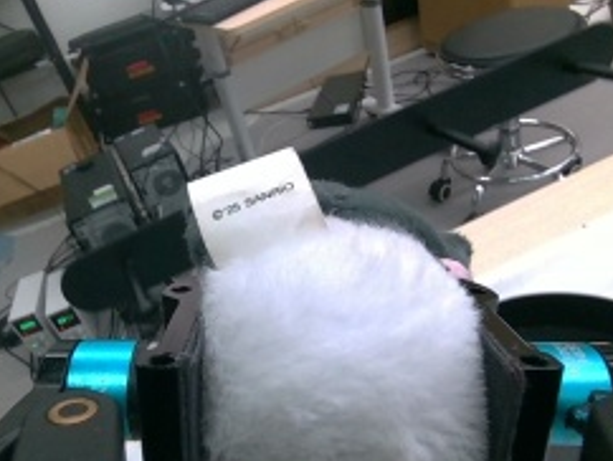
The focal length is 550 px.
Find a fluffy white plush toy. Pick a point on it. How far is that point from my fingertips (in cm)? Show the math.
Where the fingertips would meet: pixel (318, 327), depth ≈ 11.4 cm
Fluffy white plush toy: pixel (340, 368), depth ≈ 7.7 cm
Ahead = object depth - fingertip depth = 7.7 - 11.4 = -3.7 cm
Right of the fingertips ≈ 0.0 cm
Down from the fingertips ≈ 0.3 cm
Straight-line distance = √(ahead² + right² + down²) = √((-3.7)² + 0.0² + 0.3²) = 3.7 cm
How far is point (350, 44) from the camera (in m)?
1.919
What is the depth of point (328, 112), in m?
2.186
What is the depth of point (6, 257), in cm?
213.0
